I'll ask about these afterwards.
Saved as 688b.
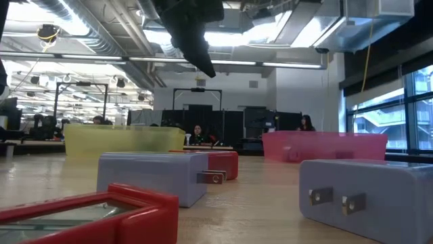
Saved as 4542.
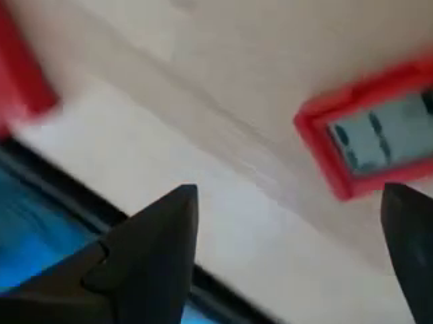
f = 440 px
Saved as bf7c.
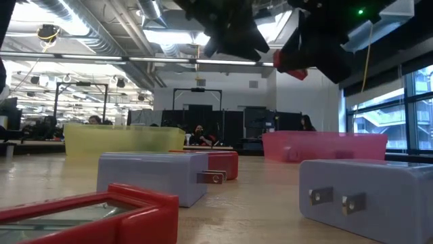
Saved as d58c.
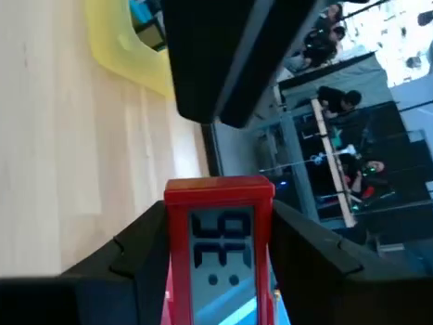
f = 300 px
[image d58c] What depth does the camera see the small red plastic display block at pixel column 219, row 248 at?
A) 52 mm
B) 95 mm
B
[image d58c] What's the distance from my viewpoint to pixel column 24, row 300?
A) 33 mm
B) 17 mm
A
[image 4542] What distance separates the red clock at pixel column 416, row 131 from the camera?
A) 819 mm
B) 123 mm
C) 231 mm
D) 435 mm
B
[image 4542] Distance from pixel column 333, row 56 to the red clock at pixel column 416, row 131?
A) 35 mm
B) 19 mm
A
